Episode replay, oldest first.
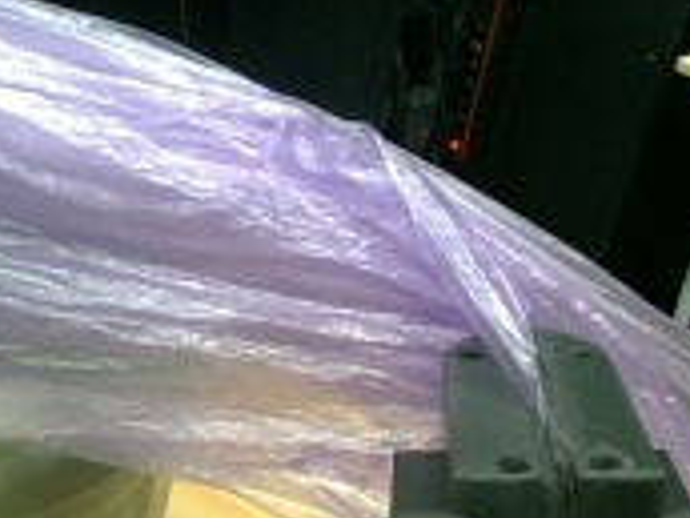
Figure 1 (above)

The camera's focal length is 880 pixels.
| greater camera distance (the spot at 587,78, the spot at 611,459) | The spot at 587,78. |
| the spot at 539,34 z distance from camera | 188 centimeters. |
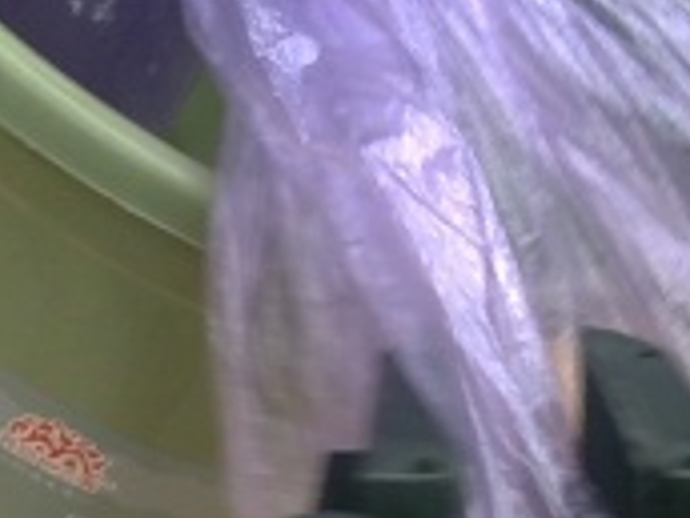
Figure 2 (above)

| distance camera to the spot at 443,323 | 10 centimeters. |
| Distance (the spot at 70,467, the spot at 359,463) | 15 centimeters. |
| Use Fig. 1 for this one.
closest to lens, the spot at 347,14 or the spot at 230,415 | The spot at 230,415. |
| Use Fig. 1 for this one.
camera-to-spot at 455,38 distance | 207 centimeters. |
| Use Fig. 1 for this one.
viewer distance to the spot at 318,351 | 12 centimeters. |
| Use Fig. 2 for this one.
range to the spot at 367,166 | 12 centimeters. |
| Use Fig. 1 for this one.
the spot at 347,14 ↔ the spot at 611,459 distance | 160 centimeters. |
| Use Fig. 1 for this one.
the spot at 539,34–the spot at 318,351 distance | 188 centimeters. |
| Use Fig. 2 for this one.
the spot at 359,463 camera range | 8 centimeters. |
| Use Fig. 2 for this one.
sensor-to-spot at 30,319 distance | 18 centimeters. |
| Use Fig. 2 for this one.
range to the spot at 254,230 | 12 centimeters. |
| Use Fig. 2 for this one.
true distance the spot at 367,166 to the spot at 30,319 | 9 centimeters. |
